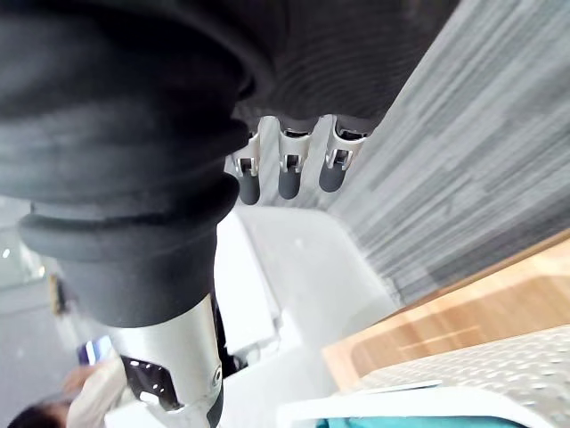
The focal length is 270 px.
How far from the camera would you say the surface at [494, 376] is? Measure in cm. 17.3 centimetres.
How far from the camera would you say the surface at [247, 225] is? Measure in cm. 73.8 centimetres.
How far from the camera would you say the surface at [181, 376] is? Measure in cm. 7.0 centimetres.
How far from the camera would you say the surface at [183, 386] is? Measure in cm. 7.1 centimetres.
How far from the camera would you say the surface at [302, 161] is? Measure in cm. 16.5 centimetres.
